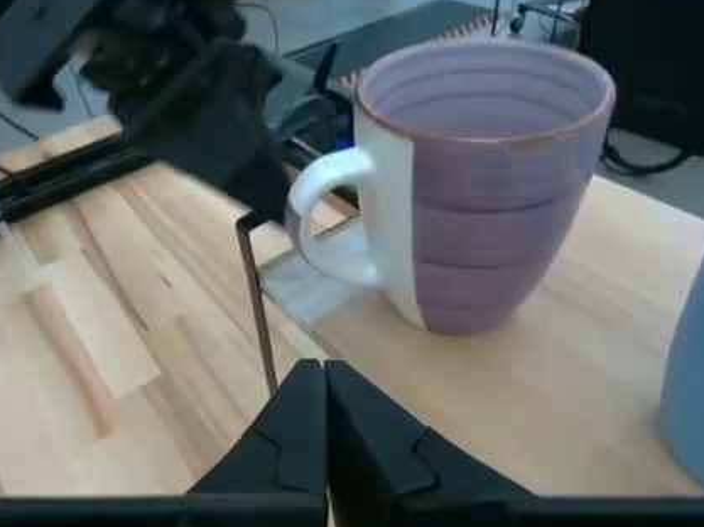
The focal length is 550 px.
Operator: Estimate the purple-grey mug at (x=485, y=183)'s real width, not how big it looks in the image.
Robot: It's about 0.089 metres across.
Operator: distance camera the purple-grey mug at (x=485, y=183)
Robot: Depth: 0.176 metres.
